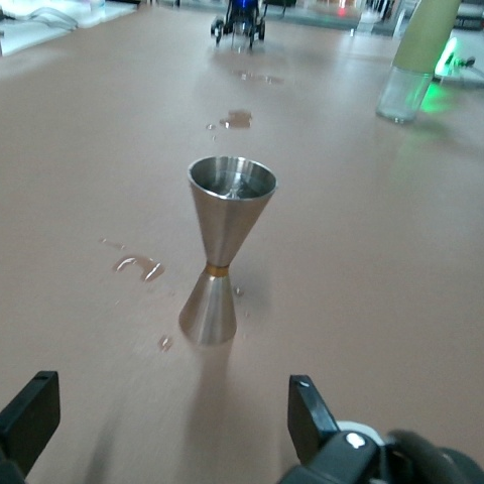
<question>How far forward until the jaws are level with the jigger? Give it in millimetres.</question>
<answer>69 millimetres</answer>
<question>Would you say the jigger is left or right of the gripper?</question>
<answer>Right</answer>
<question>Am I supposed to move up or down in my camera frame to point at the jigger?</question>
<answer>Up</answer>
